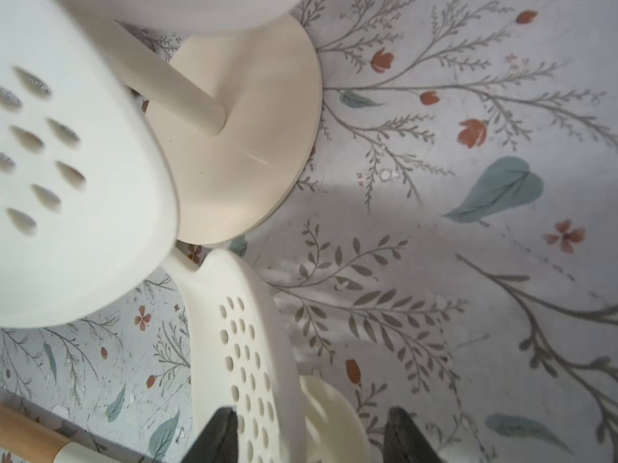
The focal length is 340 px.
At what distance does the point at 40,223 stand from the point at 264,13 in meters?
0.087

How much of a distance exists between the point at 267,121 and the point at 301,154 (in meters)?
0.032

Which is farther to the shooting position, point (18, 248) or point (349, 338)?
point (349, 338)

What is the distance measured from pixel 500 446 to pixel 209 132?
201mm

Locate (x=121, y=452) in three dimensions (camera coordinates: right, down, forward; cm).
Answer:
(-11.4, 12.6, 20.3)

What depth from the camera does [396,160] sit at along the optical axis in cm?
15.3

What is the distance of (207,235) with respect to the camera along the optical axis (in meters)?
0.195

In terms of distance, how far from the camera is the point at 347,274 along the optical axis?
0.154m

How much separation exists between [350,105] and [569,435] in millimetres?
149

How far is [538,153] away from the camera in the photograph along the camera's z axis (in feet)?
0.417

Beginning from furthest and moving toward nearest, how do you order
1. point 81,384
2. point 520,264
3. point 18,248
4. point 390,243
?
1. point 81,384
2. point 390,243
3. point 520,264
4. point 18,248

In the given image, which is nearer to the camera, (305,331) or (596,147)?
(596,147)

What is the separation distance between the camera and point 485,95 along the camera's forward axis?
0.139 meters

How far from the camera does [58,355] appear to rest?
0.250 metres

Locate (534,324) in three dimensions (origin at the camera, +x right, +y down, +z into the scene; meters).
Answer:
(0.080, 0.031, 0.119)

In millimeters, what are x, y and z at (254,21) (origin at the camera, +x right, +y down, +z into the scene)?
(-14, -49, 86)

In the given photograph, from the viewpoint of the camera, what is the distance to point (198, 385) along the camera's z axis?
16.3 centimetres

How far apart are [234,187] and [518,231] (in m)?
0.141

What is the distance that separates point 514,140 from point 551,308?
6.0 cm

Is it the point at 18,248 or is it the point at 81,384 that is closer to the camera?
the point at 18,248

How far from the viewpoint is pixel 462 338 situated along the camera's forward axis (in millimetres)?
129

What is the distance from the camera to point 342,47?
0.578 ft

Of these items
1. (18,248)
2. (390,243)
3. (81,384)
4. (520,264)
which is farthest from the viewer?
(81,384)
